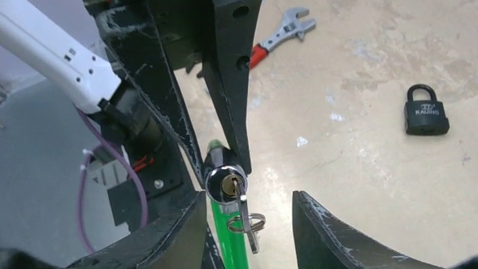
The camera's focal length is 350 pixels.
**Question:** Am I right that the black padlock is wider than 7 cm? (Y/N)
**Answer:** N

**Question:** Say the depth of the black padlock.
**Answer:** Close to 50.6 cm.

